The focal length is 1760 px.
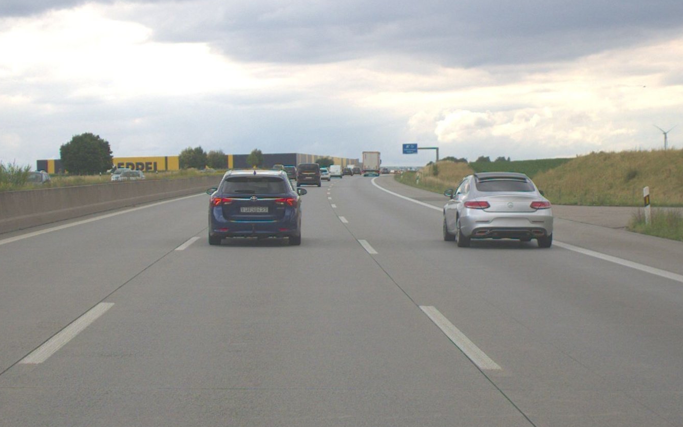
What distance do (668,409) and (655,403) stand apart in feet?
0.52

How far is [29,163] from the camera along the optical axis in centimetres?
4273

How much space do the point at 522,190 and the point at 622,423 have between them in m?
21.1

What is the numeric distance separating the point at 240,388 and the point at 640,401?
8.93 feet

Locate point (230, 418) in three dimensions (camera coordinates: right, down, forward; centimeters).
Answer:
(-68, 126, 1089)

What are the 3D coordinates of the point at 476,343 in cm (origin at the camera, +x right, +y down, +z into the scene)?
(118, 113, 1546)

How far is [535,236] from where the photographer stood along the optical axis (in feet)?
103

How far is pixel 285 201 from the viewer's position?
3140 cm

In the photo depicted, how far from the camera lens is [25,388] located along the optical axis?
12.2 meters

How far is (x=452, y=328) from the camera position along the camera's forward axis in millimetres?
16886

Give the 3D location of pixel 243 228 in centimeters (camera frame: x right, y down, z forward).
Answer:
(-176, 26, 3142)

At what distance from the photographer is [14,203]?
128ft

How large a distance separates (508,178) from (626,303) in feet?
39.8

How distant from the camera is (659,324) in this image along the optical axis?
17535 mm

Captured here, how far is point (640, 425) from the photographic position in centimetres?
1067

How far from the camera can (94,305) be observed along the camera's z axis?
62.8 feet

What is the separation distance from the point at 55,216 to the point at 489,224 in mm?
16666
